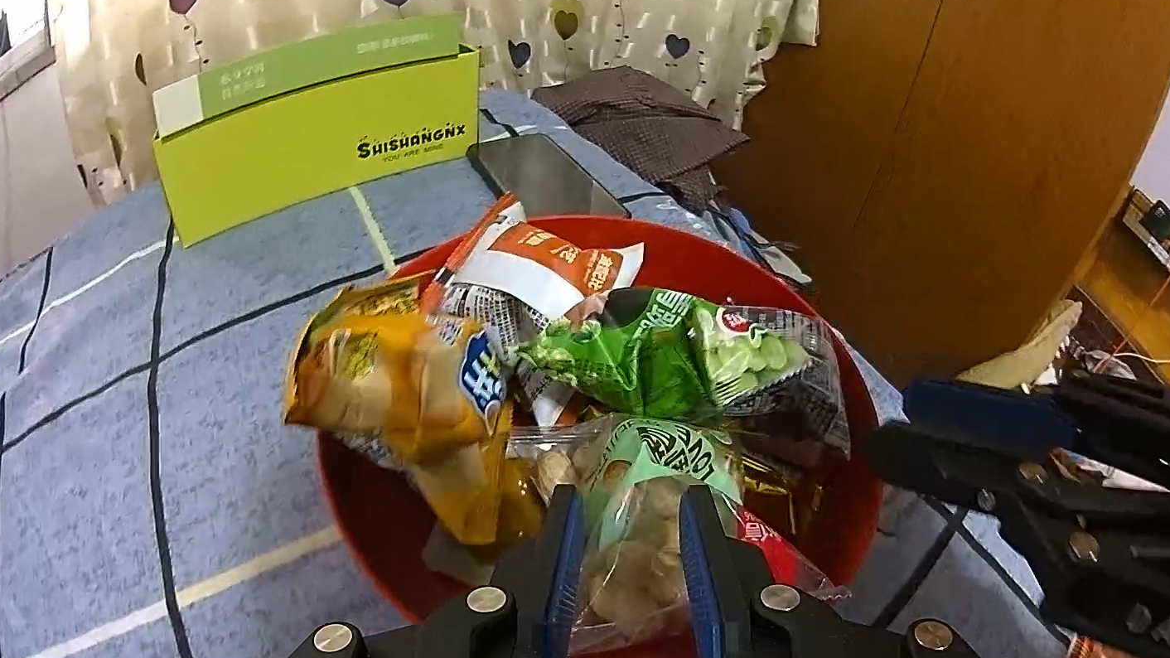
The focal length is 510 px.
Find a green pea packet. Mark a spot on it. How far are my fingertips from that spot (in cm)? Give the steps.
Where the fingertips would meet: pixel (624, 504), depth ~ 13.1 cm
Green pea packet: pixel (655, 352), depth ~ 15.7 cm
Ahead = object depth - fingertip depth = 15.7 - 13.1 = 2.6 cm
Right of the fingertips ~ 0.9 cm
Down from the fingertips ~ -4.1 cm
Straight-line distance = sqrt(ahead**2 + right**2 + down**2) = sqrt(2.6**2 + 0.9**2 + (-4.1)**2) = 4.9 cm
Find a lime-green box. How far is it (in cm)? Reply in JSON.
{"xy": [341, 109], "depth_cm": 29.9}
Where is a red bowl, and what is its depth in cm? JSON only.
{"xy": [383, 520], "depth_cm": 15.3}
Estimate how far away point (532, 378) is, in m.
0.175
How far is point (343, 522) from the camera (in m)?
0.130
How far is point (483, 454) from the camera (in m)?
0.152
